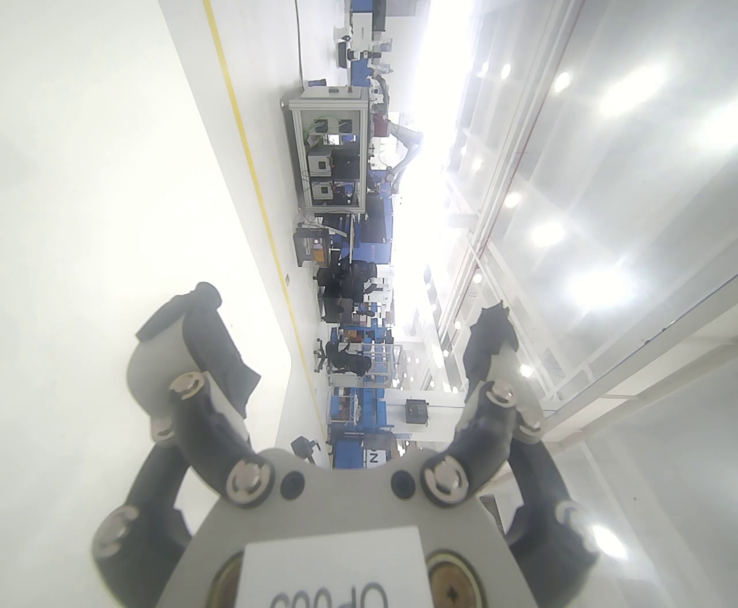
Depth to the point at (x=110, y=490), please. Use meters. Looks like 0.277 m.
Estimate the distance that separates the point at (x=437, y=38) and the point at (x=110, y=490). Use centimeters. That's roughly 664.4 cm.
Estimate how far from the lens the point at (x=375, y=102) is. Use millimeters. Maybe 3691 mm.
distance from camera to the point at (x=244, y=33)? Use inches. 72.7 in.
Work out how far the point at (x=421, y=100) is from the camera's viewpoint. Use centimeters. Depth: 493.2 cm.
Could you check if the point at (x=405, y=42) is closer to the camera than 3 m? No
